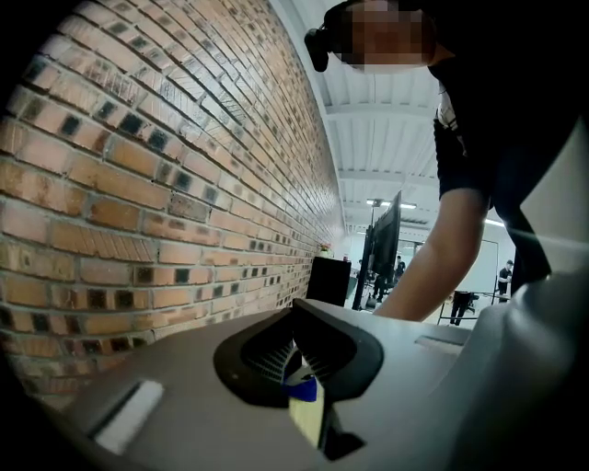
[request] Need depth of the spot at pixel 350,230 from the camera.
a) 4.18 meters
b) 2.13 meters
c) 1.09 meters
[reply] a) 4.18 meters
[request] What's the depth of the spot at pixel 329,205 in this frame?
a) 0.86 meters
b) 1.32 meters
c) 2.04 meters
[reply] c) 2.04 meters
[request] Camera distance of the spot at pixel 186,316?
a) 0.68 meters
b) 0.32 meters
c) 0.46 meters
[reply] b) 0.32 meters
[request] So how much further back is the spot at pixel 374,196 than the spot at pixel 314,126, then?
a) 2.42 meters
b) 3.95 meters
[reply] a) 2.42 meters
